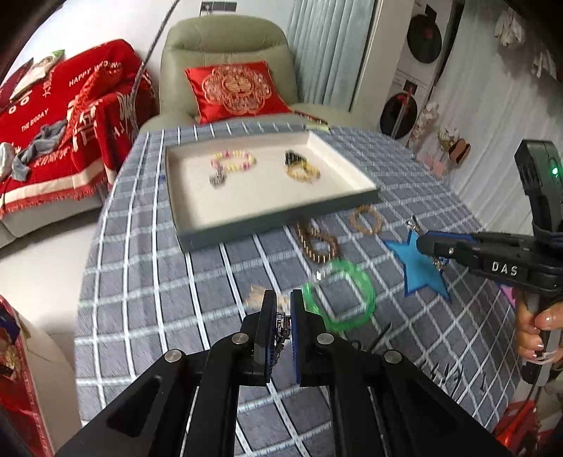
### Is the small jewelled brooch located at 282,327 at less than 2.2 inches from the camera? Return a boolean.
False

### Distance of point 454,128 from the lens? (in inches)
About 54.9 inches.

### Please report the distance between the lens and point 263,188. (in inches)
About 11.9 inches.

